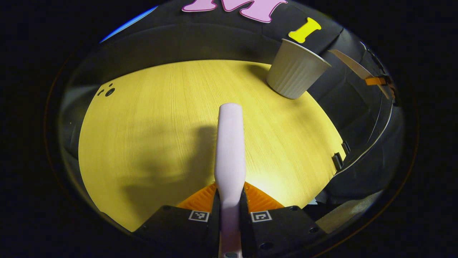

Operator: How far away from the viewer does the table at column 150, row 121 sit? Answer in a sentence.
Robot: I'd say 0.173m.
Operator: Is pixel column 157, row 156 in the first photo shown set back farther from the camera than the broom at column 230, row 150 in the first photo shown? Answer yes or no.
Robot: Yes.
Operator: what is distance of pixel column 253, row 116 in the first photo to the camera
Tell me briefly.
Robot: 0.224m, roughly.
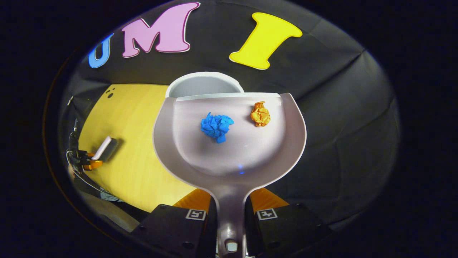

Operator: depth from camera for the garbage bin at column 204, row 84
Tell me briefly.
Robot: Approximately 0.380m.
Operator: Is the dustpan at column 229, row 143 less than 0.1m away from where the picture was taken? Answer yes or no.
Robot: No.
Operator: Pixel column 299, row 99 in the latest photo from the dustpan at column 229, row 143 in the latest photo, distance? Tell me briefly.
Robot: Close to 0.515m.
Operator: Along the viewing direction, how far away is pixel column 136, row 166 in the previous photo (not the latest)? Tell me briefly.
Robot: Approximately 0.131m.
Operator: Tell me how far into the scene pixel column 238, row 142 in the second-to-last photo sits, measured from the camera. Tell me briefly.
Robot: About 0.111m from the camera.
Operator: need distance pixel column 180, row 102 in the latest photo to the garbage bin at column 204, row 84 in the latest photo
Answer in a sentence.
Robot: I'd say 0.239m.
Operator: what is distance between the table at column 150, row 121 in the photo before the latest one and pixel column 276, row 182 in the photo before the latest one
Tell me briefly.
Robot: roughly 0.253m
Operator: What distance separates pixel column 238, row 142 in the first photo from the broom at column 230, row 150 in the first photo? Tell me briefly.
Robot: Looks like 0.013m.
